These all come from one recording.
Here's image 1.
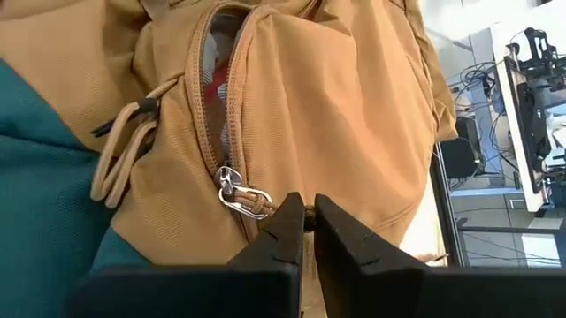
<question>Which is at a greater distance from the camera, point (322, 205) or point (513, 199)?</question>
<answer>point (513, 199)</answer>
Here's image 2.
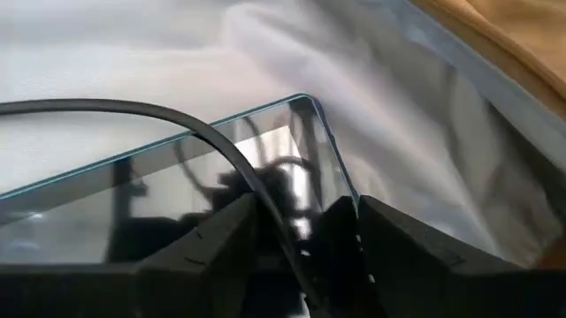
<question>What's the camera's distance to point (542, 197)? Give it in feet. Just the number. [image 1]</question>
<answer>7.0</answer>
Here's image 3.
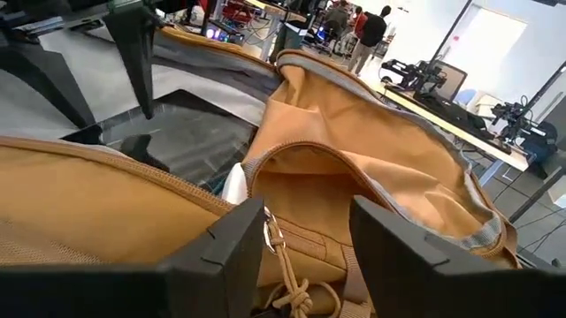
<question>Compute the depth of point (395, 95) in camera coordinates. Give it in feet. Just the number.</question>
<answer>8.2</answer>
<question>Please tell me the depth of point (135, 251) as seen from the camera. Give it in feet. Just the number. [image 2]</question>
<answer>0.3</answer>
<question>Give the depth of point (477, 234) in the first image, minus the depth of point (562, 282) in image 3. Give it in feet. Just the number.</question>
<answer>8.6</answer>
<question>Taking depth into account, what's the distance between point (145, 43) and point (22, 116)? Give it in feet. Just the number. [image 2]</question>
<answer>0.2</answer>
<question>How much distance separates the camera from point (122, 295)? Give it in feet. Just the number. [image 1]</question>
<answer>0.1</answer>
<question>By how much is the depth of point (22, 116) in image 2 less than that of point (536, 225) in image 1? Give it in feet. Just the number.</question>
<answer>7.1</answer>
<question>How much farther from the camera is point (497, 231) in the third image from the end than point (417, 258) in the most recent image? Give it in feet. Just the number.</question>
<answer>8.0</answer>
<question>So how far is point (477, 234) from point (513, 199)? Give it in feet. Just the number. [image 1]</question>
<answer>1.6</answer>
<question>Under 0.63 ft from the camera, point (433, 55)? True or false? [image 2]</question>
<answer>true</answer>
